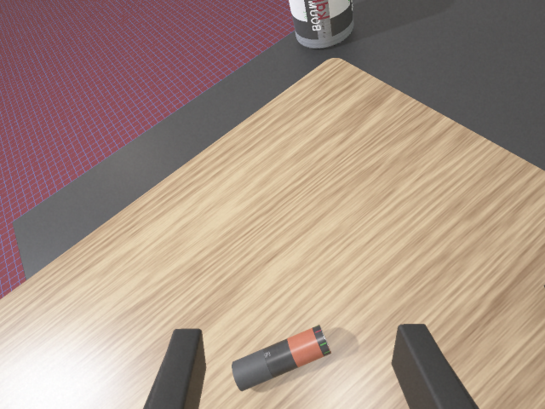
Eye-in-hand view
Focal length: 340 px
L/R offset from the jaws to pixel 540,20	right by 11.2 inches
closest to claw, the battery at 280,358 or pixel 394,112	the battery at 280,358
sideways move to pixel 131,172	left by 6.6 inches
